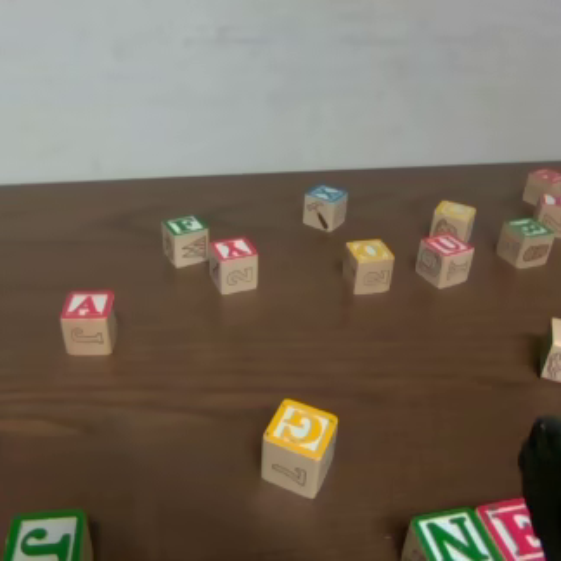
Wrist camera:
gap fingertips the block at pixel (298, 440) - 19 centimetres.
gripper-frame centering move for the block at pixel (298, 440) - 3 centimetres right and 13 centimetres down.
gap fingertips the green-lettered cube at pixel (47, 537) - 17 centimetres.
